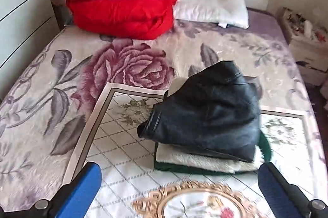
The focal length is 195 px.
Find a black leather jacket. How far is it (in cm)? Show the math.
Location: (208, 114)
Endpoints: (195, 154), (209, 66)
Span in the image = sqrt((209 - 195)**2 + (154 - 66)**2) = 89 px
Actual span ~ 21.1 cm
Depth = focal length * actual span / span in the image = 195 * 21.1 / 89 = 46.2 cm
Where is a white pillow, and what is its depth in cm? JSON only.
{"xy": [211, 8], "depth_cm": 105.3}
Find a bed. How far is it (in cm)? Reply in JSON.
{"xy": [18, 114], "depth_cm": 61.5}
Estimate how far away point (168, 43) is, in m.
0.925
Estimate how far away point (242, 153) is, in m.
0.425
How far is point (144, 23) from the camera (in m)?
0.859
